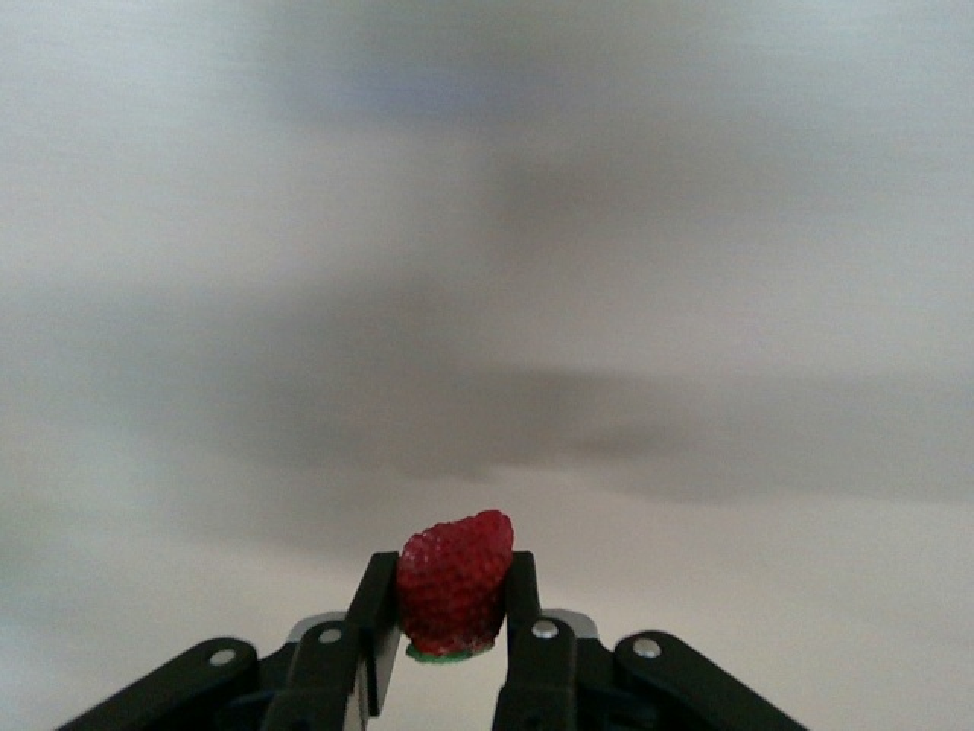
Q: Give your best guess for how wide the red strawberry is. Measure in m.
A: 0.025 m
Q: How far from the camera would you say the red strawberry is? Measure in m.
A: 0.135 m
